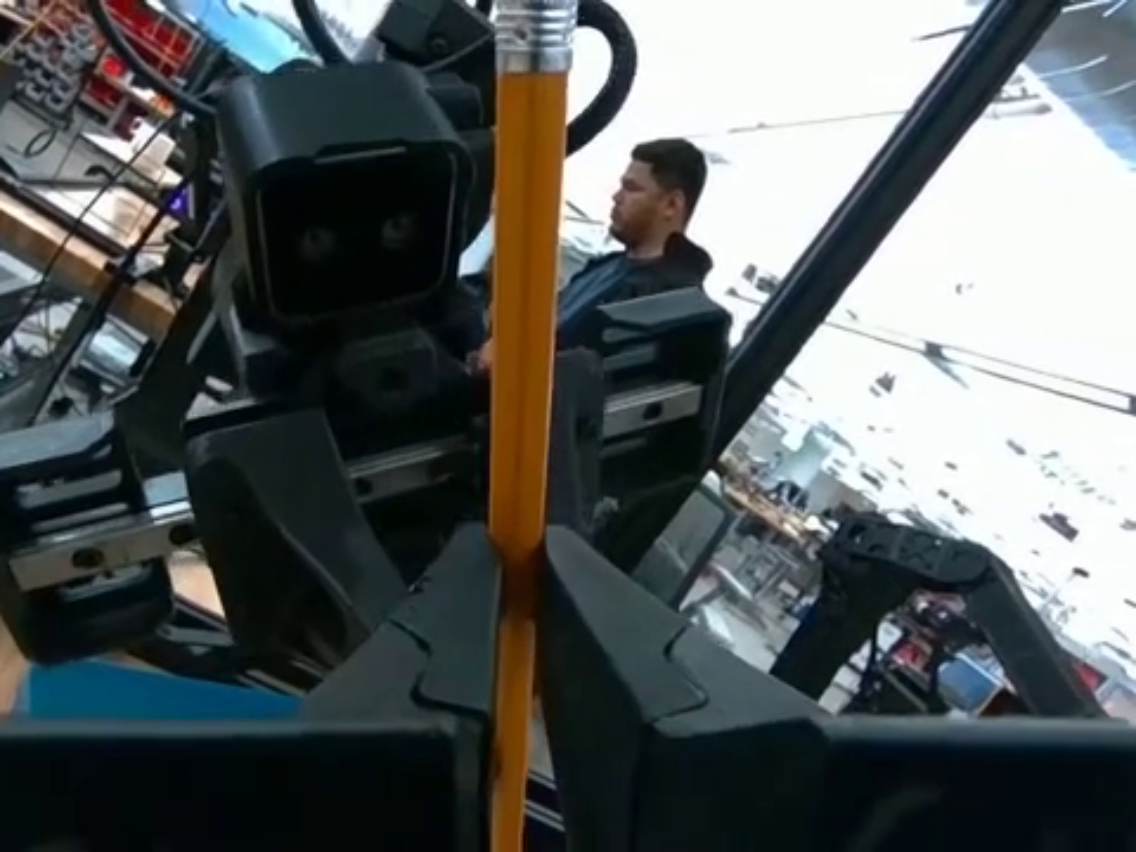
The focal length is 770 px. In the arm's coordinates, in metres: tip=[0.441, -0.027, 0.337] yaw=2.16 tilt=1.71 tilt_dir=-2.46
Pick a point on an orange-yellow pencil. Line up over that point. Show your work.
Orange-yellow pencil: pixel (521, 285)
Where the gripper would land: below the image
Offset right in the image ≈ -0.024 m
Offset up in the image ≈ -0.016 m (as if seen from straight overhead; perspective puts the point's pixel above the landing spot)
Image right, in the arm's axes = (cos(yaw), sin(yaw)) = (cos(2.16), sin(2.16)) = (-0.556, 0.831)
Image up, in the arm's axes = (-sin(yaw), cos(yaw)) = (-0.831, -0.556)
Move = offset right × image right + offset up × image up = -0.024 × (-0.556, 0.831) + (-0.016) × (-0.831, -0.556) = (0.027, -0.011) m
Target = tip + move = (0.441, -0.027) + (0.027, -0.011) = (0.468, -0.038) m
Distance to move = √(0.027² + (-0.011)²) = 0.029 m
Lined up before moving (within 0.02 m)? 0.029 ≥ 0.02, so no
